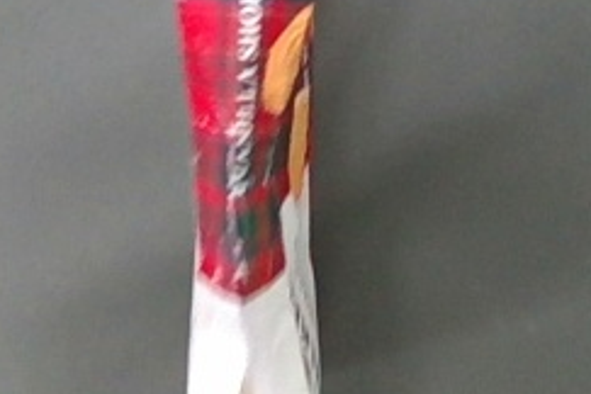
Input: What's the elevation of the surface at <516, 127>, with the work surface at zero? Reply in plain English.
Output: Measured up from the work surface, the surface at <516, 127> is at 0 millimetres.
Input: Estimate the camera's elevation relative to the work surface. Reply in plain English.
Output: The camera is 318 millimetres above the work surface.
